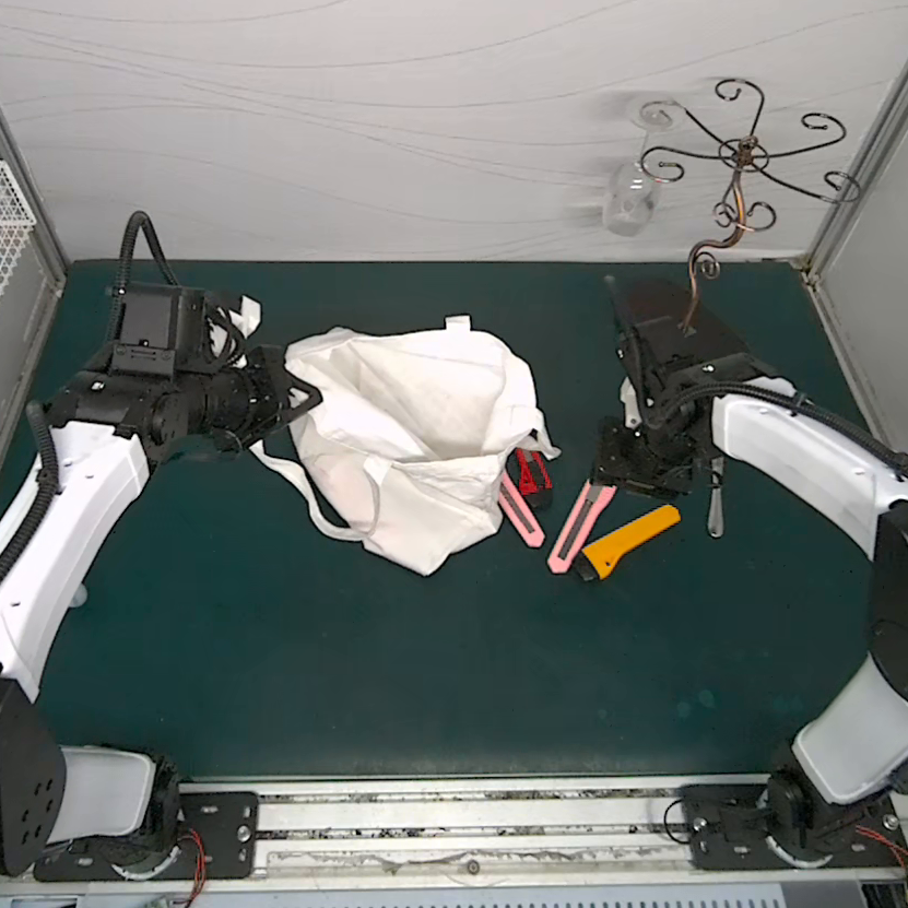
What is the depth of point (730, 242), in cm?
97.9
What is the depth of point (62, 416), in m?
0.56
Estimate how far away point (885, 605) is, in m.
0.50
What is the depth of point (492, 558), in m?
0.93
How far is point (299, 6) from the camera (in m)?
0.94
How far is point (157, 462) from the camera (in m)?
0.59
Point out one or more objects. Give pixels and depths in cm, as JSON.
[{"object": "small glass jar", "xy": [636, 189], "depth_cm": 100.6}, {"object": "dark metal jewelry stand", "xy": [739, 149], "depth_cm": 90.8}]
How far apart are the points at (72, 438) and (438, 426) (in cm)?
50.6
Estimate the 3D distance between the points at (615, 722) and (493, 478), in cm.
29.1
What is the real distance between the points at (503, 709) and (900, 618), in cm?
45.1
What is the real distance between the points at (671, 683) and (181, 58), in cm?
92.5
